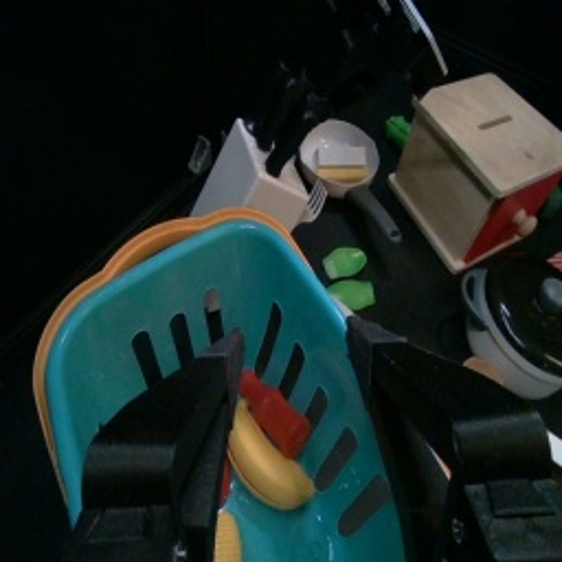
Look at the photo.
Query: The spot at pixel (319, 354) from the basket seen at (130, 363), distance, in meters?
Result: Somewhere around 0.143 meters.
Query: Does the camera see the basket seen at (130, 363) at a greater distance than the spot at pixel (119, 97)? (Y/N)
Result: N.
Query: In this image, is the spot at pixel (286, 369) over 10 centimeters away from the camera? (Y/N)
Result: Y.
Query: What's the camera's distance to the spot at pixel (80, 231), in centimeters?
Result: I'd say 35.6 centimeters.
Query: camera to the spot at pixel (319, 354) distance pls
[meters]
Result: It's roughly 0.252 meters from the lens.
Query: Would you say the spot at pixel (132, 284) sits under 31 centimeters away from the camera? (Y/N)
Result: Y.
